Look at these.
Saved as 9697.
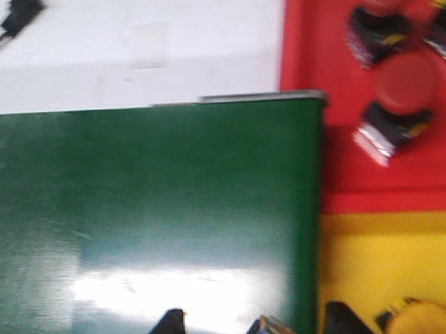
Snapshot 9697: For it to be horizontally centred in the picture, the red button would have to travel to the left.
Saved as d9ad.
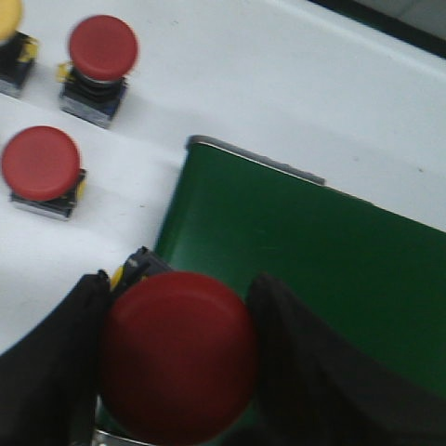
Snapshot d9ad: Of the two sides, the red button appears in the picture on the left.
